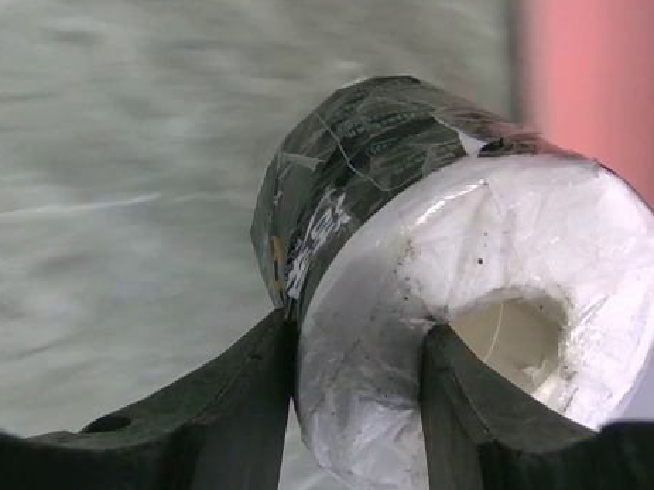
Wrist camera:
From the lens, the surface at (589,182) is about twelve centimetres away.
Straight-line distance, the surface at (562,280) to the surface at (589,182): two centimetres.
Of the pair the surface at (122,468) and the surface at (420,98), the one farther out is the surface at (420,98).
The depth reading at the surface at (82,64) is twenty centimetres.
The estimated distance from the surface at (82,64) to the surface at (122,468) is nineteen centimetres.
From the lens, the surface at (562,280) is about twelve centimetres away.
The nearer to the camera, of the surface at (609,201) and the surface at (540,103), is the surface at (609,201).
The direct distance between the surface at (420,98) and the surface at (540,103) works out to sixteen centimetres.
